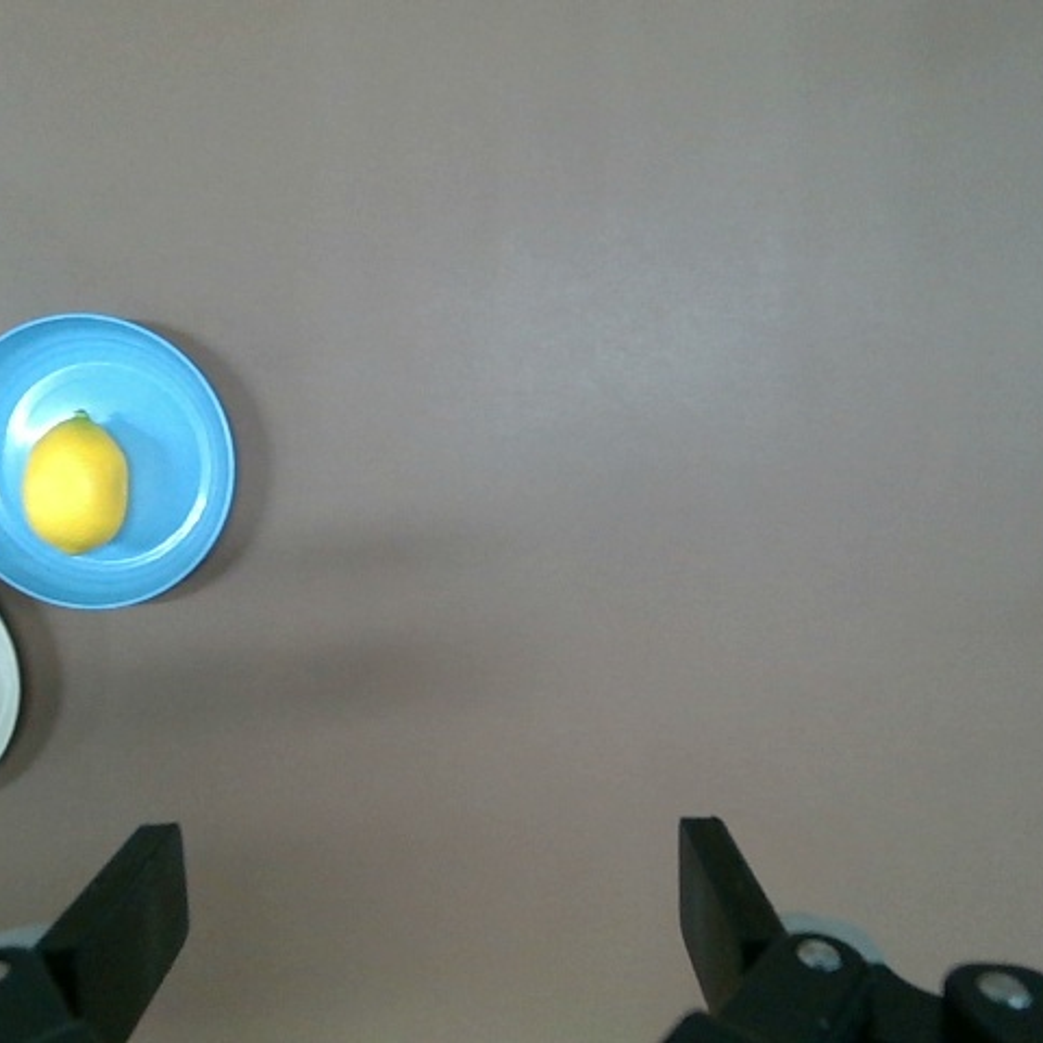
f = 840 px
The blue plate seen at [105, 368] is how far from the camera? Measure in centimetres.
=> About 57.1 centimetres
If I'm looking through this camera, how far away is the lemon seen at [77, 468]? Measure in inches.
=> About 20.6 inches
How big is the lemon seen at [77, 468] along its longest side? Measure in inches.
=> About 3.5 inches
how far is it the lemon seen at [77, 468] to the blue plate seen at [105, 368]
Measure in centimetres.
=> About 8.7 centimetres
